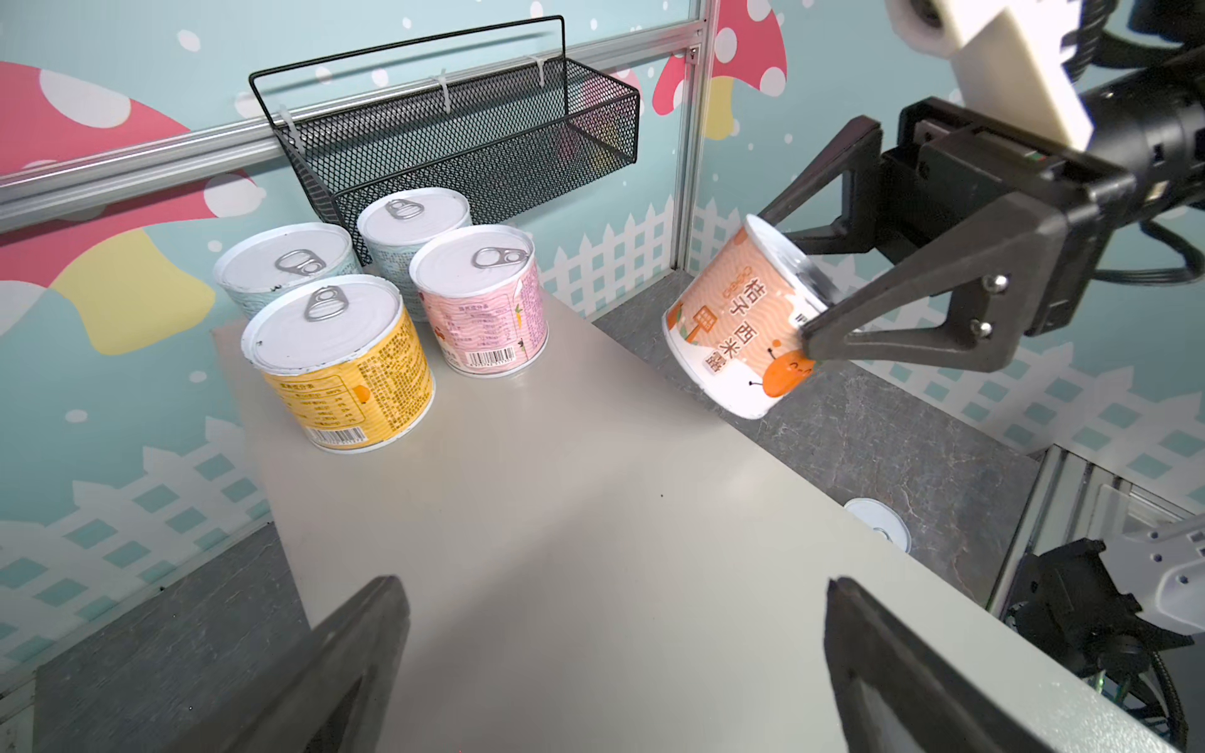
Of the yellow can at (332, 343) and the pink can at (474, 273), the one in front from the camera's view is the yellow can.
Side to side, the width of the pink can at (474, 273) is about 7cm.
